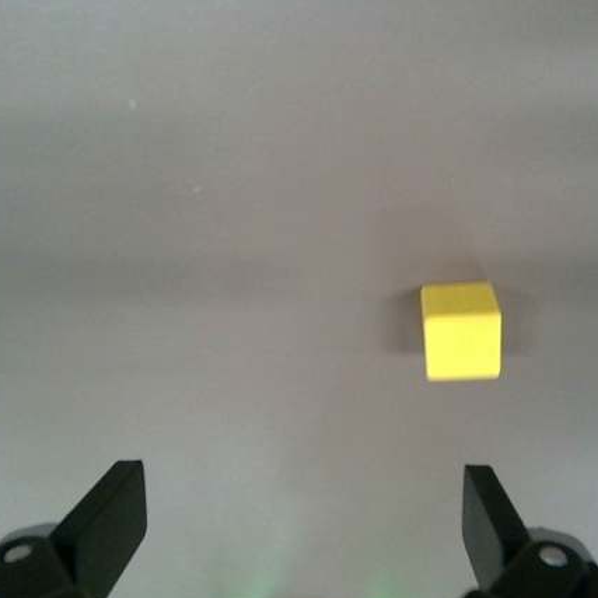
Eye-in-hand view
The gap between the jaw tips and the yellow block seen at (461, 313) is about 21.7 centimeters.
